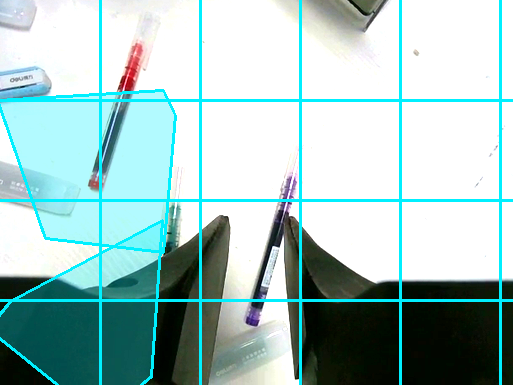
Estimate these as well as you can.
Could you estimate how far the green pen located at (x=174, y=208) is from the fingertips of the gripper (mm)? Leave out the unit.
107
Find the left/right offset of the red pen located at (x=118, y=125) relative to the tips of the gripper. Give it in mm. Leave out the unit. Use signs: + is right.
-105
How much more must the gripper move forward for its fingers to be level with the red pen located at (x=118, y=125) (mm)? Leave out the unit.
104
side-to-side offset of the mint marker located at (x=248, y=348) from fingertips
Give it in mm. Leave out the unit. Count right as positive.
-8
